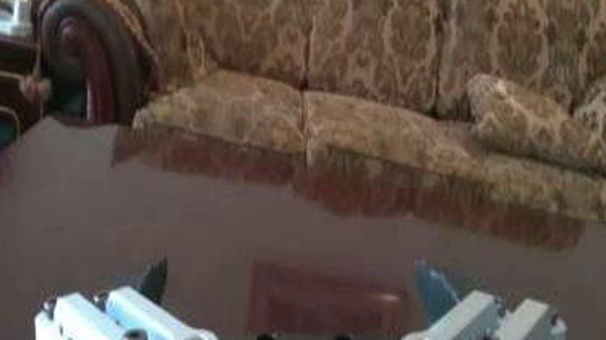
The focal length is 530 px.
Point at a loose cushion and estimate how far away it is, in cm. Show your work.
Pixel: (535, 122)
Opposite edges: (529, 157), (552, 100)
Apparent span = √((552 − 529)² + (157 − 100)²) = 61 px
True span ≈ 21.7 cm
Distance from the camera = focal length × true span ÷ apparent span = 530 × 21.7 ÷ 61 = 188.5 cm
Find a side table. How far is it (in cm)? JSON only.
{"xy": [0, 49], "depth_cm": 170.2}
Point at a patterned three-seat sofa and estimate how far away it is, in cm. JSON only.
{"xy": [373, 44], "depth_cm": 215.4}
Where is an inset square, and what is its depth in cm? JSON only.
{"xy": [316, 298], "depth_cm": 75.4}
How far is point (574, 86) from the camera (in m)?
2.140
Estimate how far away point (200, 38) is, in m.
2.150
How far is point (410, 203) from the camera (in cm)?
115.0
